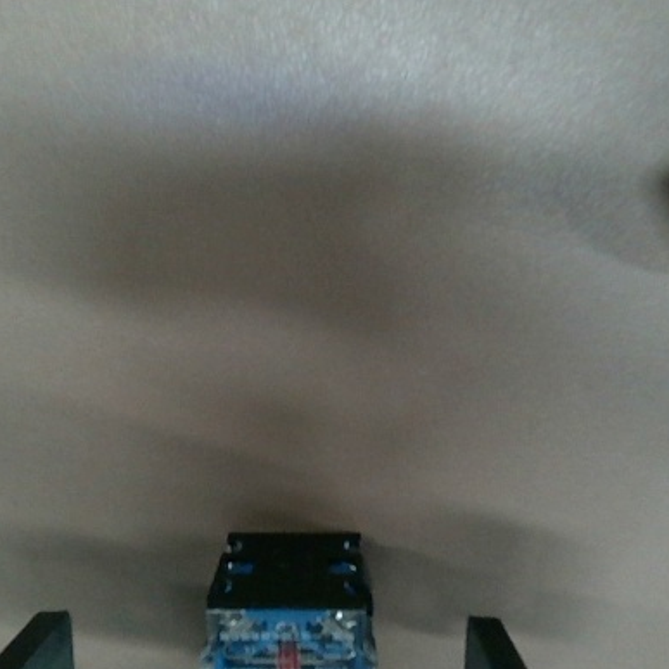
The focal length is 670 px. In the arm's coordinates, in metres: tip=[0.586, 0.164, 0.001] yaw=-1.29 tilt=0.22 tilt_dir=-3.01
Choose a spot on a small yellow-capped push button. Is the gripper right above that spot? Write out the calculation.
Small yellow-capped push button: at (282, 637)
Spot straight below the gripper: (274, 631)
Error right in the picture: about 0.004 m
Error up in the picture: about 0.018 m
Picture right, in the arm's axes = (cos(yaw), sin(yaw)) = (cos(-1.29), sin(-1.29)) = (0.277, -0.961)
Picture up, in the arm's axes = (-sin(yaw), cos(yaw)) = (0.961, 0.277)
Move = error right * picture right + error up * picture up = 0.004 * (0.277, -0.961) + 0.018 * (0.961, 0.277) = (0.018, 0.001) m
Goal = tip + move = (0.586, 0.164) + (0.018, 0.001) = (0.604, 0.165) m
Distance to move = sqrt(0.018^2 + 0.001^2) = 0.018 m
Lined up (within 0.02 m)? 0.018 < 0.02, so yes
